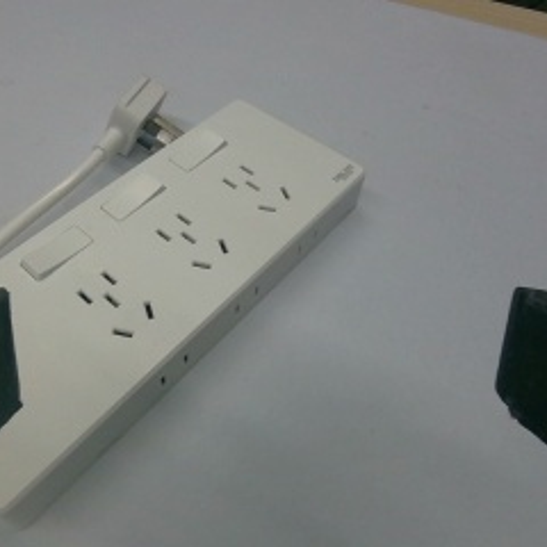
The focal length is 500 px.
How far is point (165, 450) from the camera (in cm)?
18.8
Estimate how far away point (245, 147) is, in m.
0.25
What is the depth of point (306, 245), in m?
0.23
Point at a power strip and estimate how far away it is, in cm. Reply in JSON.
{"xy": [133, 281], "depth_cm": 20.4}
